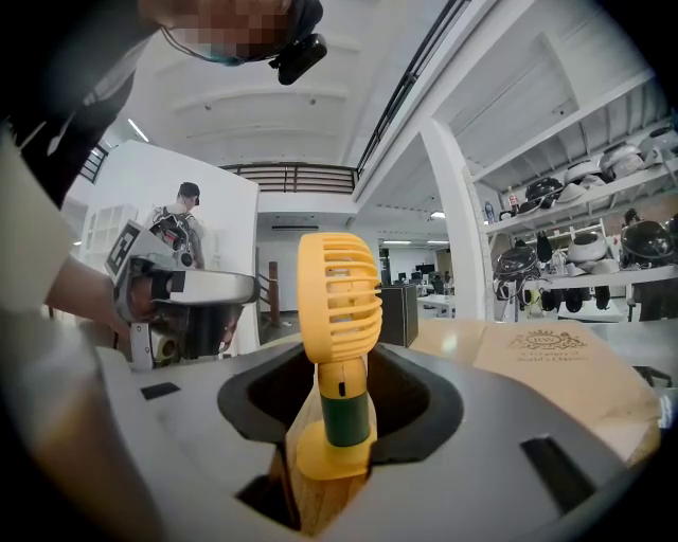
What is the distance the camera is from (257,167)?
10.402 ft

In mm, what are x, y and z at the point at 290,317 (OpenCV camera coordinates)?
(-1199, 1169, 3653)

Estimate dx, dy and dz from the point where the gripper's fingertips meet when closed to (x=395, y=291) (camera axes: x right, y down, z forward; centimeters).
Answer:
(10.7, -1.0, 17.8)

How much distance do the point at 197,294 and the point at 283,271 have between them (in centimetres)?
421.0

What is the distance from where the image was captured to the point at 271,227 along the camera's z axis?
3910mm

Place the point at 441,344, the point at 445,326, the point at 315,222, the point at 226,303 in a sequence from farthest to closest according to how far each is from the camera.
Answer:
the point at 315,222, the point at 445,326, the point at 441,344, the point at 226,303

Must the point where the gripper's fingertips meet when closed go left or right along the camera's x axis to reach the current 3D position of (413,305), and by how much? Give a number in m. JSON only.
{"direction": "right", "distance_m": 0.156}

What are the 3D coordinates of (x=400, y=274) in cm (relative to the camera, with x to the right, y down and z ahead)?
(193.8, 21.2, 501.6)

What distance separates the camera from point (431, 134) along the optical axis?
1.144 m

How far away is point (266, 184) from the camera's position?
3191 millimetres

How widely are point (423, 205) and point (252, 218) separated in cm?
365.8

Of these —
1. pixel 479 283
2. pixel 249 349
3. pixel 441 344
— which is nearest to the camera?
pixel 441 344

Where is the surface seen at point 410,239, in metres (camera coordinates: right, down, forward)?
(2.255, -0.924, 4.942)

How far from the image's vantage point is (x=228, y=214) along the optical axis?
5.129 ft

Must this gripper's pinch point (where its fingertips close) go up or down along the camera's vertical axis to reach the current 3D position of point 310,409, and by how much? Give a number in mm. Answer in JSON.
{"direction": "down", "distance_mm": 100}

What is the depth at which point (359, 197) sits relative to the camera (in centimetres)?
322.7

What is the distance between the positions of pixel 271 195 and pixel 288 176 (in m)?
0.650

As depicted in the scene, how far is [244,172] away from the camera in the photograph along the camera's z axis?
3.103 meters

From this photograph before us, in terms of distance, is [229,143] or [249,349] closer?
[249,349]

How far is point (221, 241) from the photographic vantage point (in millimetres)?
1518

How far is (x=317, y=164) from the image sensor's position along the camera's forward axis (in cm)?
345.4

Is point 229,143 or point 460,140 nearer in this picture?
point 460,140

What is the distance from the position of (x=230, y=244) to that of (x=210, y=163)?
687.6 cm

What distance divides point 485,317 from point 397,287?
1246 millimetres

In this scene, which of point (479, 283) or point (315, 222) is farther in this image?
point (315, 222)

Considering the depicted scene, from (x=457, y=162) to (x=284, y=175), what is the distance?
3.433 m

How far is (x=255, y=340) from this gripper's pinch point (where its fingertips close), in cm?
184.5
